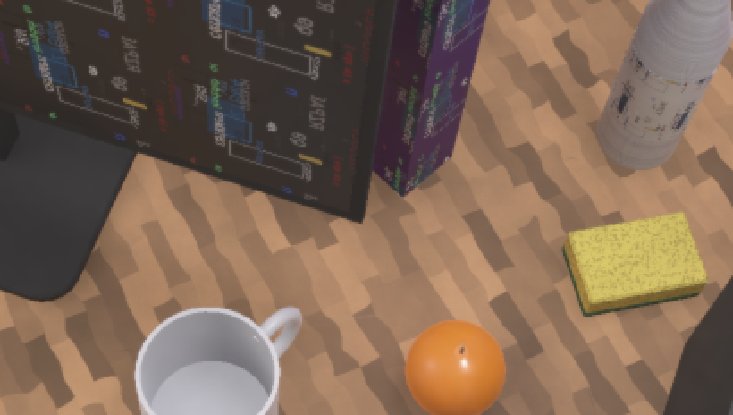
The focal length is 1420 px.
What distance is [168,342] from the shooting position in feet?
2.957

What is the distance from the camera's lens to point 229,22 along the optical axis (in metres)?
0.755

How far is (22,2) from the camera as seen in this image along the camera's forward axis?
80.3 centimetres

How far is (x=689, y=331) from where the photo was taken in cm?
99.5

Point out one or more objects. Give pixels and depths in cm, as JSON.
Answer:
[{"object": "mug", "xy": [213, 390], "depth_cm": 94.5}, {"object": "bottle", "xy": [676, 50], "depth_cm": 93.0}, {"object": "monitor", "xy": [40, 24], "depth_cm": 81.7}]

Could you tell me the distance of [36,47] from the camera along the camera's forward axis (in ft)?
2.756
